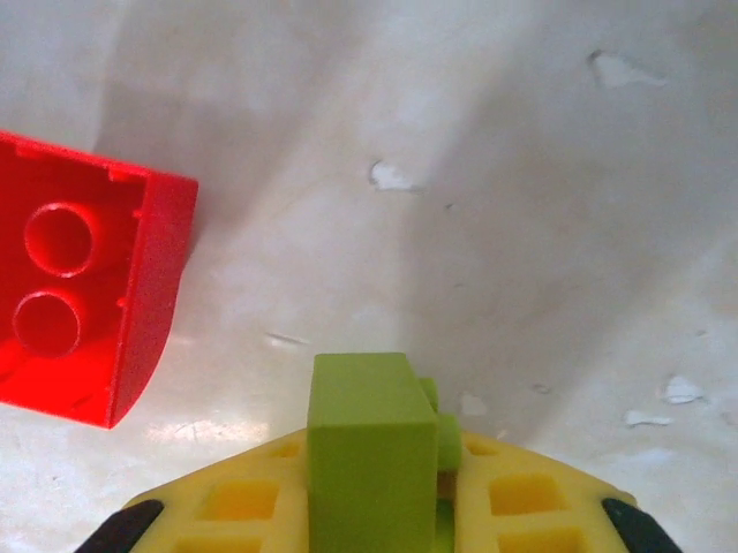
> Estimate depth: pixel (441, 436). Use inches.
Maybe 3.0 inches.
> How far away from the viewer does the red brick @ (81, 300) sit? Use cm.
The depth is 8.2 centimeters.
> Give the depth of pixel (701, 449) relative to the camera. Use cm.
Approximately 10.6 centimeters.
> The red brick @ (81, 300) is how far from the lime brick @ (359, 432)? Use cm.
5.8 centimeters
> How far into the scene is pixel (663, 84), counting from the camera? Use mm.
About 94 millimeters from the camera.
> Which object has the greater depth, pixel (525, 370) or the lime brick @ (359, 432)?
That would be pixel (525, 370).
